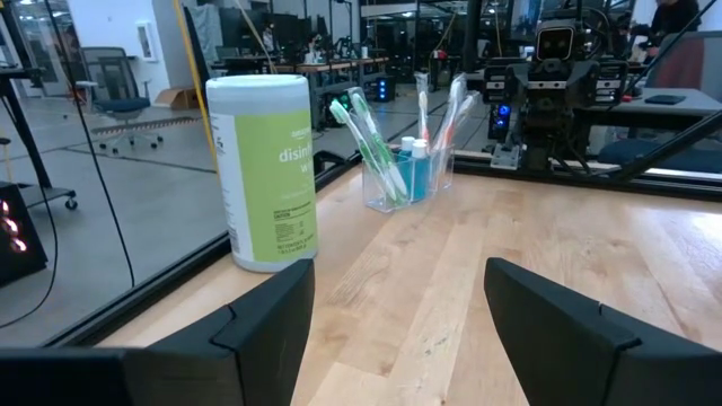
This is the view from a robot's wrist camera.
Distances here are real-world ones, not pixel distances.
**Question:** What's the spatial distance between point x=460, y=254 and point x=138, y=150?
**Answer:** approx 454.0cm

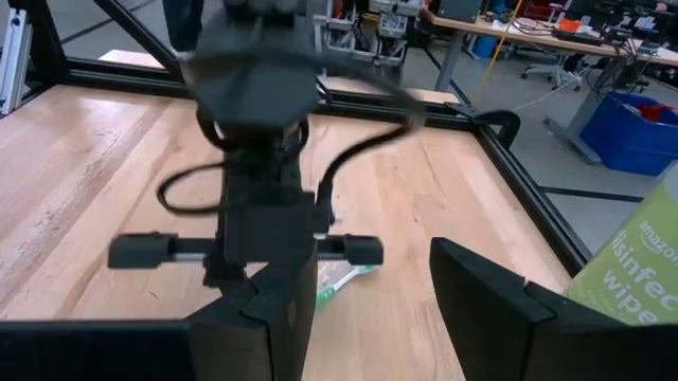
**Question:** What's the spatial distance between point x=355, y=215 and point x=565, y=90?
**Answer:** approx 431.5cm

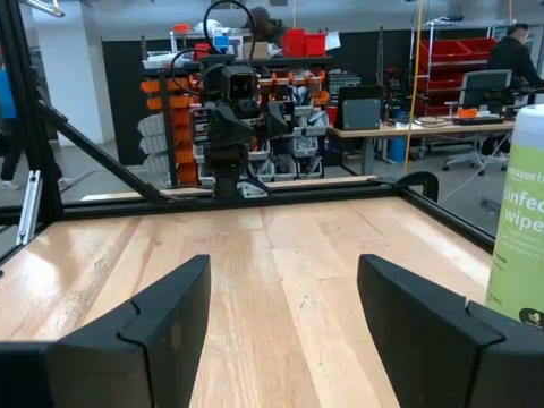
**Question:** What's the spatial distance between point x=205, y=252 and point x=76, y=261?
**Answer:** approx 19.8cm

